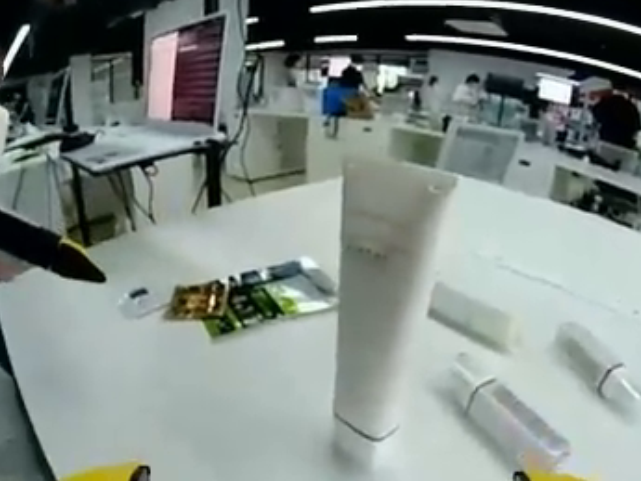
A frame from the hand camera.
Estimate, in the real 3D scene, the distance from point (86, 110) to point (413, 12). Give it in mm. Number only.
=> 4756
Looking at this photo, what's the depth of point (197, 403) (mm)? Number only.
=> 272
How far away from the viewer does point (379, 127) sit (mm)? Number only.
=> 2774
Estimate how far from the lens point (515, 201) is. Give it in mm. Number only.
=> 921
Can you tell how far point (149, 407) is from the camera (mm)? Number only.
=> 263
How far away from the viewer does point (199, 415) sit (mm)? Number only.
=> 261
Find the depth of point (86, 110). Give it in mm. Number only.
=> 4243
